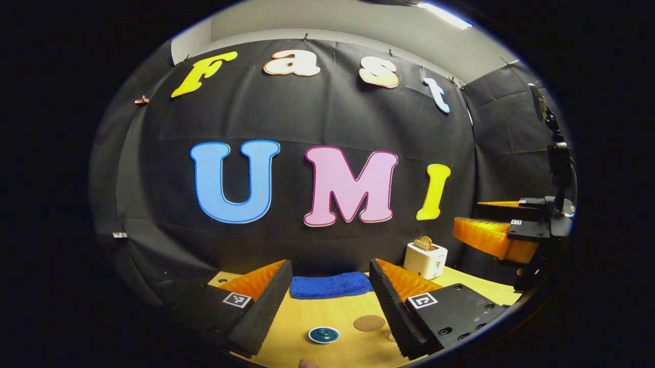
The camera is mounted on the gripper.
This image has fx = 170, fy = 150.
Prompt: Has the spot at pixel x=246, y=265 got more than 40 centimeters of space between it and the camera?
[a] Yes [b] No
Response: [a] Yes

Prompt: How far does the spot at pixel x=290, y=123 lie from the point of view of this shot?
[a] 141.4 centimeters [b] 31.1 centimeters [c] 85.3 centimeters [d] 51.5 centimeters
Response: [d] 51.5 centimeters

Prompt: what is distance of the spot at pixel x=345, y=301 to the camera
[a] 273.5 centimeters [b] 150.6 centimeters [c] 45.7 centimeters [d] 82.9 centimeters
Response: [c] 45.7 centimeters

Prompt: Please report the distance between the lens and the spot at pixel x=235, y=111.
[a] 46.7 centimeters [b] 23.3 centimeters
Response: [a] 46.7 centimeters

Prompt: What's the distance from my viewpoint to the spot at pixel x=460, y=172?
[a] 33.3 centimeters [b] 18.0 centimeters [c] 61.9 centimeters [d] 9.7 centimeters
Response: [c] 61.9 centimeters

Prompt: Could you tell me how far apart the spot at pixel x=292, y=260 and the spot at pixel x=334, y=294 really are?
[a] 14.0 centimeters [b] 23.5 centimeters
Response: [b] 23.5 centimeters

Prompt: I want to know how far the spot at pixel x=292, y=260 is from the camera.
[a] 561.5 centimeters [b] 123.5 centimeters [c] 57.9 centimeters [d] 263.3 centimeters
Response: [c] 57.9 centimeters

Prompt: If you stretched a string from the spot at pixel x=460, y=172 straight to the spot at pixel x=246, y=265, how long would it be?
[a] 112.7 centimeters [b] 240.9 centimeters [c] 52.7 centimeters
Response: [a] 112.7 centimeters

